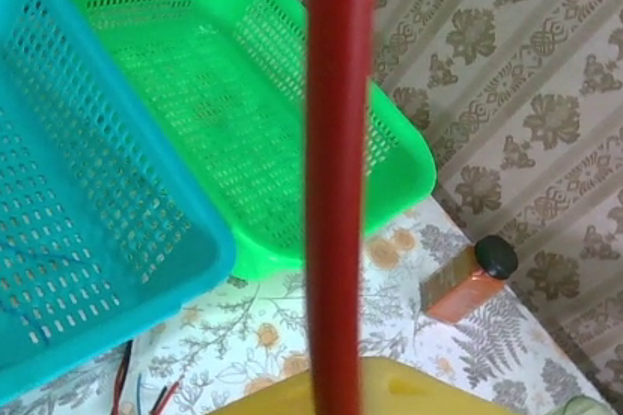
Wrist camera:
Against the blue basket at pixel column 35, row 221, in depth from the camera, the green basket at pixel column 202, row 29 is farther.
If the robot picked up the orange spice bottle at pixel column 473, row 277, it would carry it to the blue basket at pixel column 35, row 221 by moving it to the left in the frame.
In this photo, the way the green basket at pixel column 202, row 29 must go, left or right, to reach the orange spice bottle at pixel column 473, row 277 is right.
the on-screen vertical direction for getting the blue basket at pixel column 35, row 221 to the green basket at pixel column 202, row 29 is up
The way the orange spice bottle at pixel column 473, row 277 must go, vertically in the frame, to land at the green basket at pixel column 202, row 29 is up.
